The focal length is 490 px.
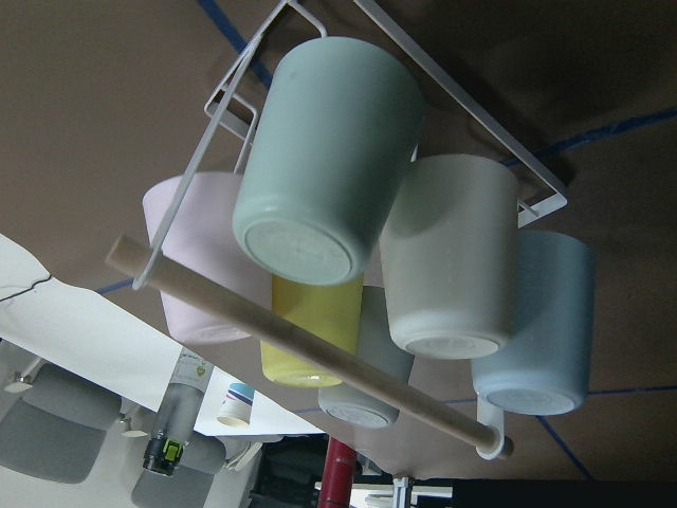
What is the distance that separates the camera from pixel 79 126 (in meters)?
0.38

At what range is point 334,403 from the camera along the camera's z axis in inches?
12.85

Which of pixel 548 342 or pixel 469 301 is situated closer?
pixel 469 301

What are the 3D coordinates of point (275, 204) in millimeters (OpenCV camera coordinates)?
(-22, -18, 174)

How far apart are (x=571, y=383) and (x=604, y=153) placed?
16.4 centimetres

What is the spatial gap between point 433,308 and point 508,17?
16.5 cm

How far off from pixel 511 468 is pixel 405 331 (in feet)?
2.65

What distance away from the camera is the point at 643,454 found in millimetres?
734

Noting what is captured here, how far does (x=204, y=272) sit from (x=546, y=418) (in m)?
0.60

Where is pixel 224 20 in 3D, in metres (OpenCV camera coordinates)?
(-0.068, -0.141, 0.293)

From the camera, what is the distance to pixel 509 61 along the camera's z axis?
0.927 feet

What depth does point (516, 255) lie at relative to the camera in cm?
23.7

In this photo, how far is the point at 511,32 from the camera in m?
0.27

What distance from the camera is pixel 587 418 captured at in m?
0.66

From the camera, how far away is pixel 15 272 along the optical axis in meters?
0.84

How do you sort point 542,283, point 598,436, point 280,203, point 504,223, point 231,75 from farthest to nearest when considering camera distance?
point 598,436 > point 231,75 > point 542,283 > point 504,223 > point 280,203

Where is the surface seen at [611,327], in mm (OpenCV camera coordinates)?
(266, 69, 479)

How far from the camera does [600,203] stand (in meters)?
0.36

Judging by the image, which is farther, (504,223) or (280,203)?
(504,223)

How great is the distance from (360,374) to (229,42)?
21.4 centimetres

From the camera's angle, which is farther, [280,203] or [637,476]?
[637,476]

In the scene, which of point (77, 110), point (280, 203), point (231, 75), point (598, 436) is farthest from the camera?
point (598, 436)

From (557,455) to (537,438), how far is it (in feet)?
0.28
